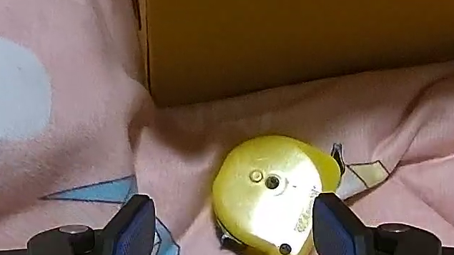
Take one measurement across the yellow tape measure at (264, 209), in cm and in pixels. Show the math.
Real size ≈ 5.4 cm
Edge pixels: (242, 253), (301, 141)
Size in the image = √((301 - 242)² + (253 - 141)²) = 127 px
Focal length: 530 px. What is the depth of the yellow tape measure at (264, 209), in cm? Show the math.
Depth = focal length · real size / size in the image = 530 · 5.4 / 127 = 22.5 cm
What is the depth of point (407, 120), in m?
0.253
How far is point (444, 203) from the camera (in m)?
0.238
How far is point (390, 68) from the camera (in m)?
0.267
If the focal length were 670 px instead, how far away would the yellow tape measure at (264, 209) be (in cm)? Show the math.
Depth = focal length · real size / size in the image = 670 · 5.4 / 127 = 28.5 cm
